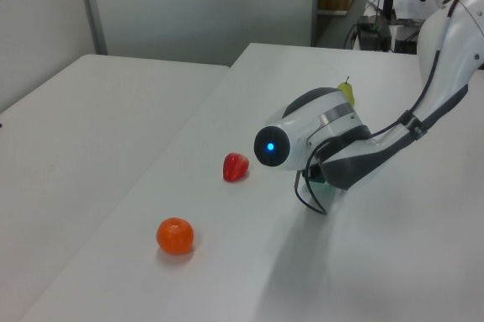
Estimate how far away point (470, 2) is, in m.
0.752
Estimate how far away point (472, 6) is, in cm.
74.8
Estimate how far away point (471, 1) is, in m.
0.752
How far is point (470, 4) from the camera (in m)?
0.751
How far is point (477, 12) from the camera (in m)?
0.743
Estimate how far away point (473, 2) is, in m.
0.750
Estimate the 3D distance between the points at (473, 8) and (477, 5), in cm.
0.7
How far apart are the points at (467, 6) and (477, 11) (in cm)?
1.7
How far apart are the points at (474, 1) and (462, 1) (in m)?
0.017
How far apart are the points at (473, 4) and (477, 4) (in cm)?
0.6
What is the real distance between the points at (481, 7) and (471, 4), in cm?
1.5
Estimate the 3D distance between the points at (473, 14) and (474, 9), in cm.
0.8
